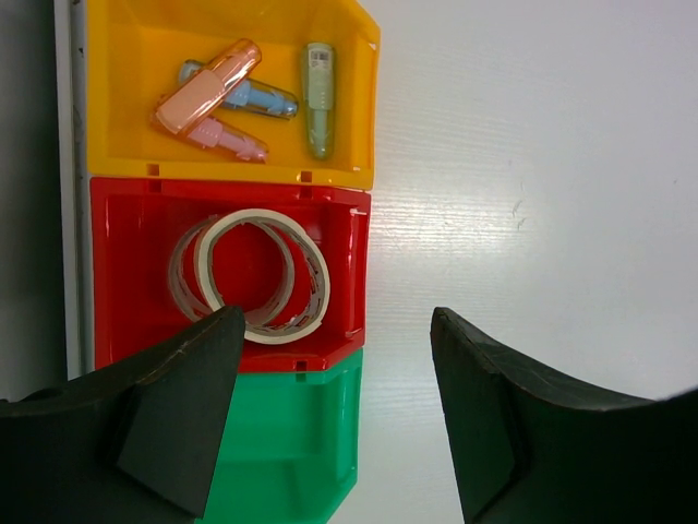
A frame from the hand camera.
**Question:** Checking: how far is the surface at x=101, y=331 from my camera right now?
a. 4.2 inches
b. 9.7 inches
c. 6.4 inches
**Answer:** b

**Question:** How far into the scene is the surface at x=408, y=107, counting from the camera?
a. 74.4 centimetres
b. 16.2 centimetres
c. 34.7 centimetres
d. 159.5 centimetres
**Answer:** c

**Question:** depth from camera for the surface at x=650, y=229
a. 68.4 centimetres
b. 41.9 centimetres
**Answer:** b

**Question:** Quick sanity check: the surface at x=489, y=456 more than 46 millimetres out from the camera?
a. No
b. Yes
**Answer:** b

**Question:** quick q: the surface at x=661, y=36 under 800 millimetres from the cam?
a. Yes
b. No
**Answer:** a

